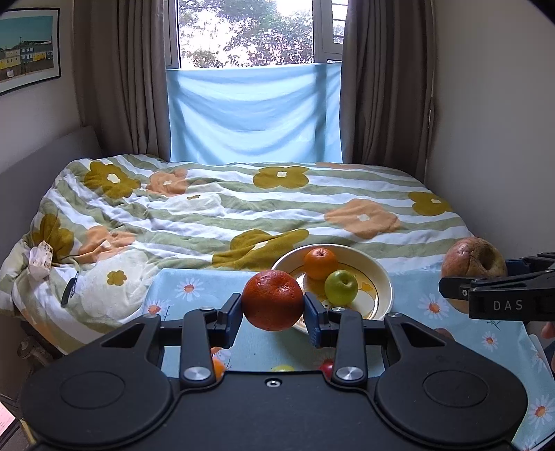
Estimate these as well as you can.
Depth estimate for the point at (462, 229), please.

30.5 inches

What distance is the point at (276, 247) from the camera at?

30.5 inches

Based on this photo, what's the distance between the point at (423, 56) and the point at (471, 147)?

24.3 inches

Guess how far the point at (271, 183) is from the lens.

45.6 inches

